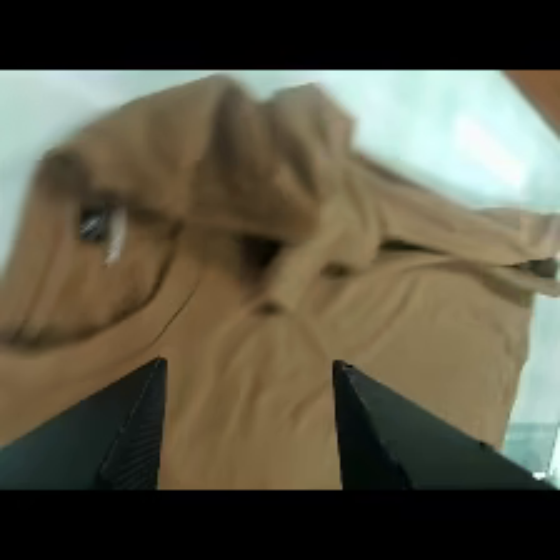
If you measured straight from the spot at pixel (86, 261) to the spot at pixel (421, 158) with a ruler, what would you get?
A: 12.9 in
B: 25.2 in
A

the depth at the spot at pixel (86, 261)?
A: 5.2 in
B: 11.4 in
C: 7.7 in
D: 16.9 in
B

camera distance: the spot at pixel (118, 113) less than the spot at pixel (403, 198)?
A: No
B: Yes
B

